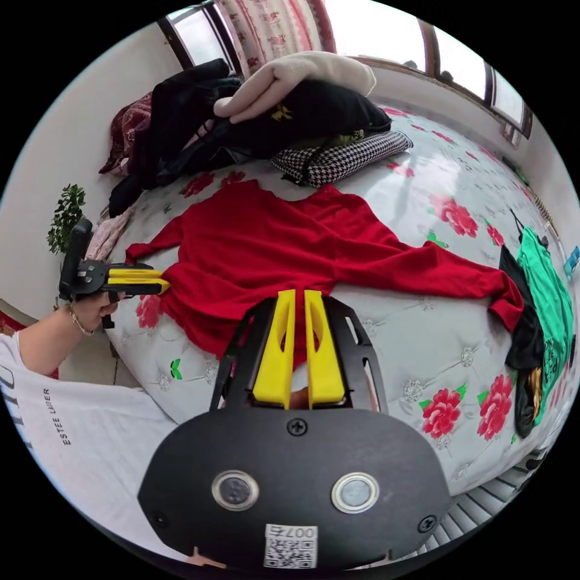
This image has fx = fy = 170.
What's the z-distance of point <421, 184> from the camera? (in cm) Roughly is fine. 29 cm
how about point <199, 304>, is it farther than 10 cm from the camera yes
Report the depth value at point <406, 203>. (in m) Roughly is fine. 0.27 m
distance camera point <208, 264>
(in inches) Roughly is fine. 11 in
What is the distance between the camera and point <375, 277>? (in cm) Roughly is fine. 21 cm
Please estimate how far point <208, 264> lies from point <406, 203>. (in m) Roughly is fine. 0.41 m
